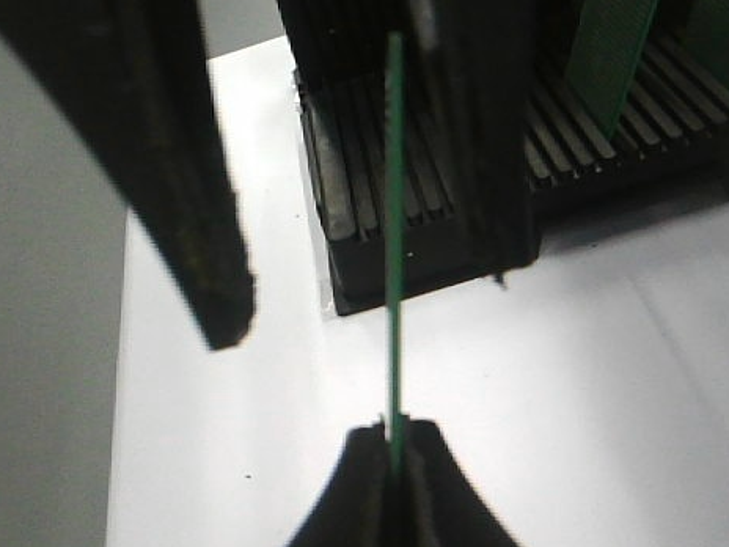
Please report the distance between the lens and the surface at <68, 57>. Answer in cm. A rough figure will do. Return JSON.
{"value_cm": 10}
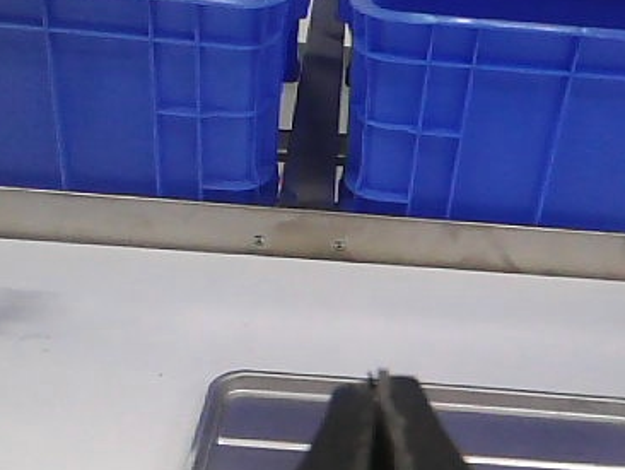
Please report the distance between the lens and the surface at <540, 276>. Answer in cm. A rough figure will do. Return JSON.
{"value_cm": 59}
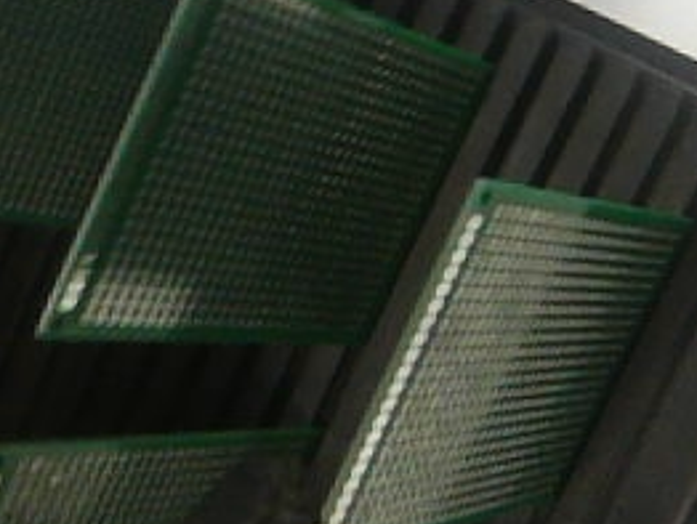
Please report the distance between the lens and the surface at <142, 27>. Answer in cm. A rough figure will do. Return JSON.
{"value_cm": 25}
